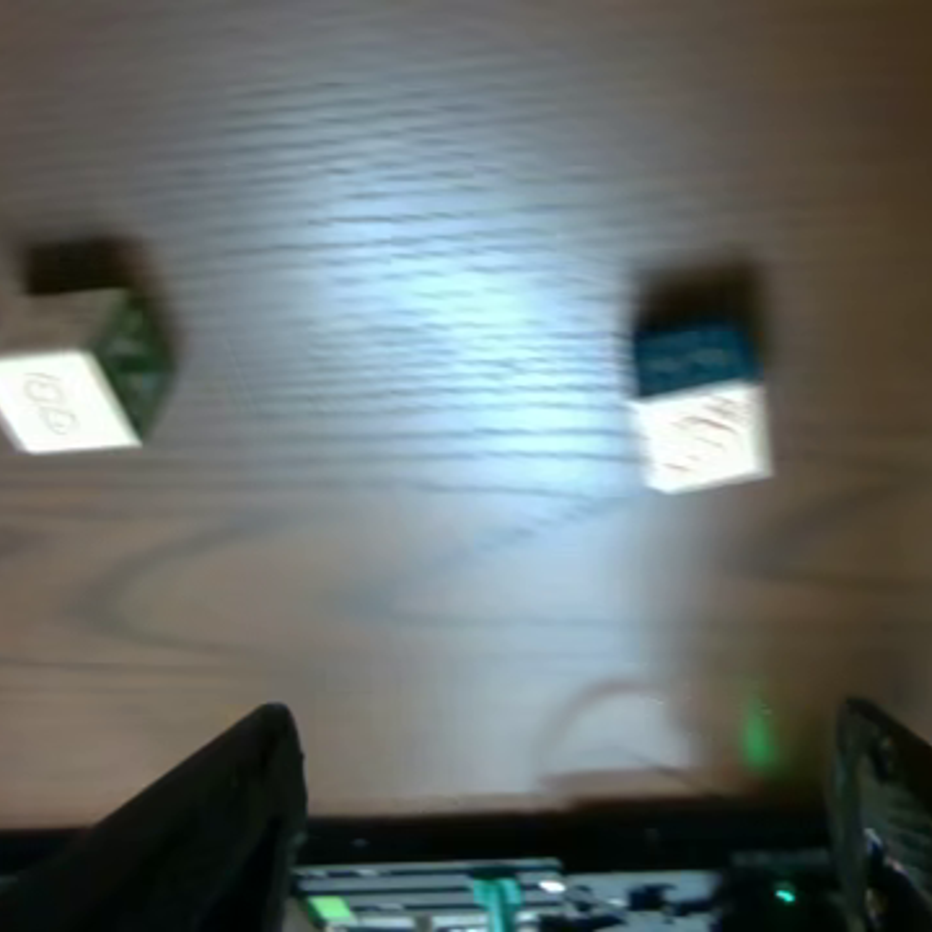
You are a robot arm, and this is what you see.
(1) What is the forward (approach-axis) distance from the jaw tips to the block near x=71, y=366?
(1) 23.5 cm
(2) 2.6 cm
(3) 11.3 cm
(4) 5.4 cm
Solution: 3
